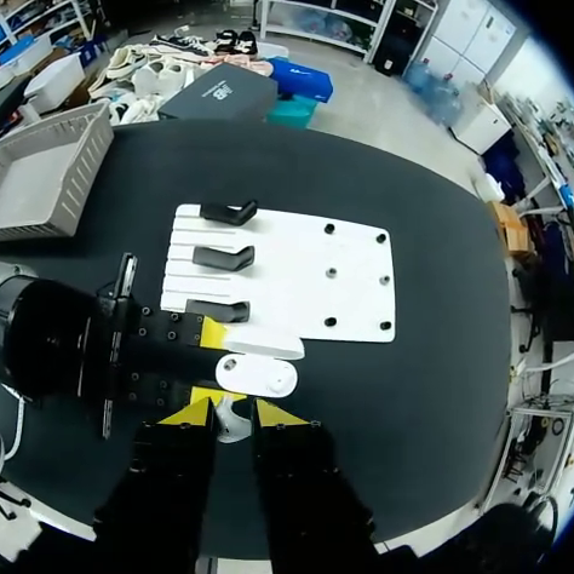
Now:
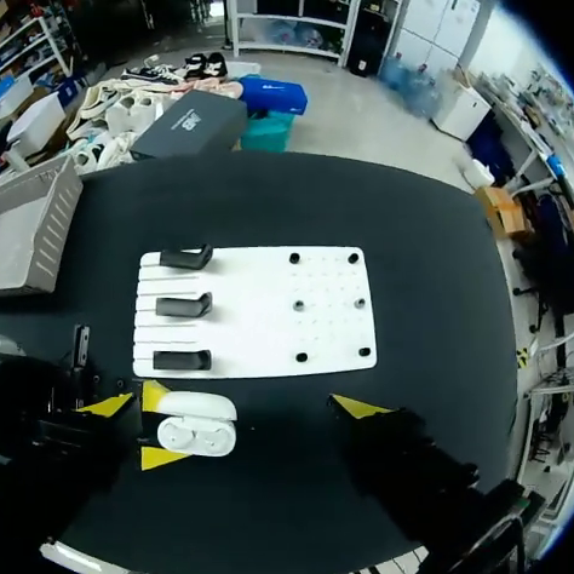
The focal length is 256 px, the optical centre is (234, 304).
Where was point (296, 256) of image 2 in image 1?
[331, 226]
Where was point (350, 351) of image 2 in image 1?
[373, 323]
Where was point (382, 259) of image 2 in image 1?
[405, 245]
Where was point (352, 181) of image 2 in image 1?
[383, 169]
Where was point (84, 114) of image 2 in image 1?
[109, 73]
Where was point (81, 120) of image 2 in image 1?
[106, 79]
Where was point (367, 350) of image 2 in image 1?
[388, 324]
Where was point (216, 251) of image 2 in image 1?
[258, 210]
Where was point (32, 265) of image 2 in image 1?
[57, 204]
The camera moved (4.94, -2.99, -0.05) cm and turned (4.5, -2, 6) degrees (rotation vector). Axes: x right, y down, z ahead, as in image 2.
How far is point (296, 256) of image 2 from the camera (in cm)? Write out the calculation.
Same point in image 1: (331, 226)
Lens distortion: too large to triangulate
Depth by eye ≈ 30.4 cm
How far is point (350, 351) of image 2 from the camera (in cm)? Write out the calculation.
Same point in image 1: (373, 323)
Lens distortion: too large to triangulate
Depth by eye ≈ 28.1 cm
